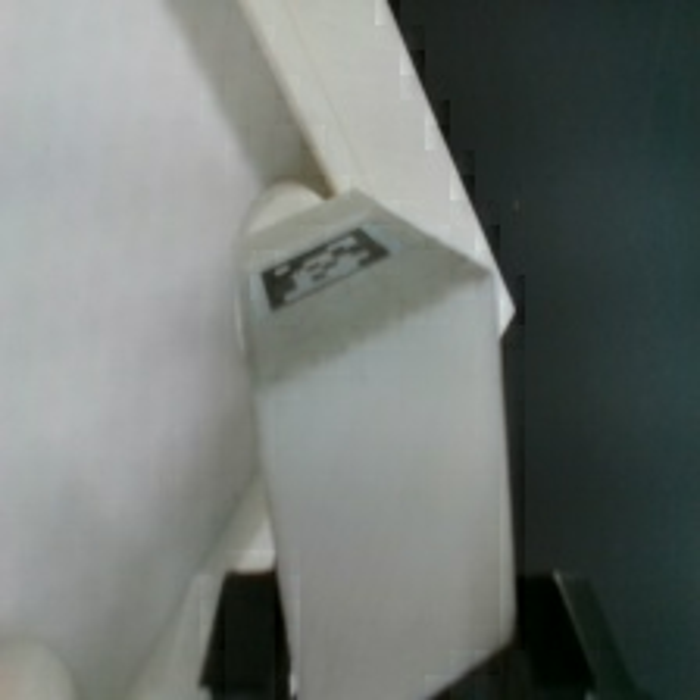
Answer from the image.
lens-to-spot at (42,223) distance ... 137mm.
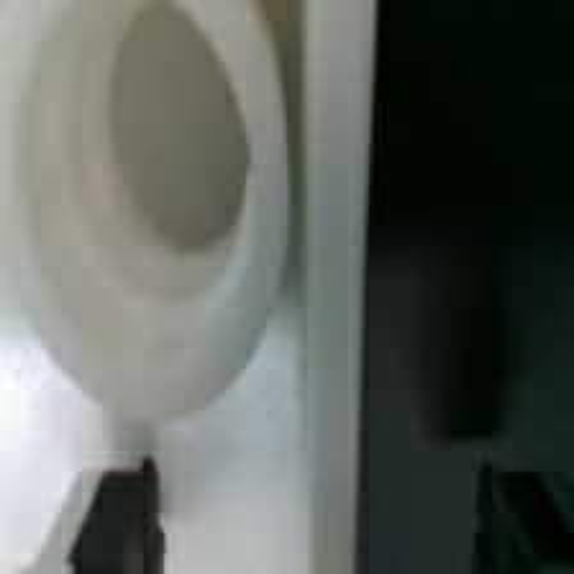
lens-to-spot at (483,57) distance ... 74mm.
